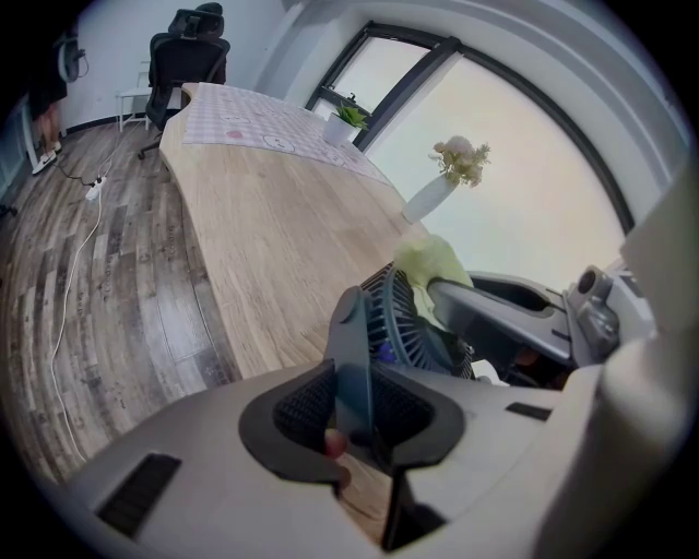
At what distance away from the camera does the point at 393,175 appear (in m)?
1.054

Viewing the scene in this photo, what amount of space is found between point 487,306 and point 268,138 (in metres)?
0.497

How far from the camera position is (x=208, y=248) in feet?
0.435

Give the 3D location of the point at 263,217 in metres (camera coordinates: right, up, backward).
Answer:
(-0.108, 0.079, -0.189)

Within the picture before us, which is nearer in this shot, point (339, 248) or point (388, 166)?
point (339, 248)

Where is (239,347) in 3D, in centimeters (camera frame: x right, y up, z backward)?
(-8.9, -5.5, -11.5)

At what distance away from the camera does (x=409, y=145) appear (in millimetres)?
916

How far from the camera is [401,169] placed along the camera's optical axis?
1006mm

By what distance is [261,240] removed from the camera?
17.3cm

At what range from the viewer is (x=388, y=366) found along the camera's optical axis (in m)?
0.097

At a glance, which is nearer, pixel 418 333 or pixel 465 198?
pixel 418 333

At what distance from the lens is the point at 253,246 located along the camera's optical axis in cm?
16.4

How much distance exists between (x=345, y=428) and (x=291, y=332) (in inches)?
3.63

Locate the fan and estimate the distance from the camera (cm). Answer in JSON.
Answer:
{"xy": [414, 329], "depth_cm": 11.0}

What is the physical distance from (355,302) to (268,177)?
25.5cm

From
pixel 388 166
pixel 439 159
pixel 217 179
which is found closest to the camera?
pixel 217 179

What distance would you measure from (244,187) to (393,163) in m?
1.195

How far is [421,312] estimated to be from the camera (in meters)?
0.121
